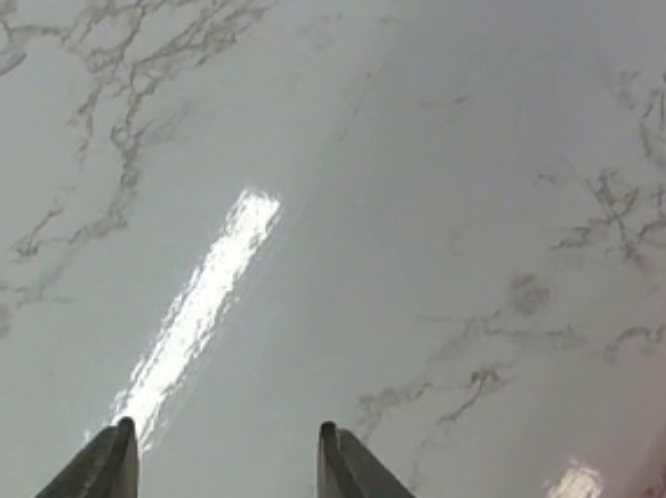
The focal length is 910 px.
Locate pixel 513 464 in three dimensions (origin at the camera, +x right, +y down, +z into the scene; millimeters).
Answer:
(58, 70, 297)

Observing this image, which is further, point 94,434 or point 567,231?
point 94,434

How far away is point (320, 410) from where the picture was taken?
0.31 m

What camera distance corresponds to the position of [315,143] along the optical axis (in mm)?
318

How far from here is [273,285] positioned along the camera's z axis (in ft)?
1.04

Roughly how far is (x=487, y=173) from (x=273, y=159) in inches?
2.85

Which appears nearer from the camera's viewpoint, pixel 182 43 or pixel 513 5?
pixel 513 5

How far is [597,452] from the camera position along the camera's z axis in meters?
0.29

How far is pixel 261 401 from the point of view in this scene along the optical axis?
1.031 feet

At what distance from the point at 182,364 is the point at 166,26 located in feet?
0.40

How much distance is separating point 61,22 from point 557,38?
177mm

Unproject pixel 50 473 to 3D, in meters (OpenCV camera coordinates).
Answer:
(-0.106, 0.084, 0.327)

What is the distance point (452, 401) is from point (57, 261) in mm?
152

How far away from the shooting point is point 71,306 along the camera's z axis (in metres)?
0.33

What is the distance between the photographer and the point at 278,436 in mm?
312

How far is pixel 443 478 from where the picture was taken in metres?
0.30

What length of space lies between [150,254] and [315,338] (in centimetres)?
6.8

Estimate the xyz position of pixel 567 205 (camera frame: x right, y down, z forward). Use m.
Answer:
(0.074, -0.013, 0.301)

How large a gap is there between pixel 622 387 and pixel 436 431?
0.195 feet

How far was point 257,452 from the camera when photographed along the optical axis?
0.31 meters
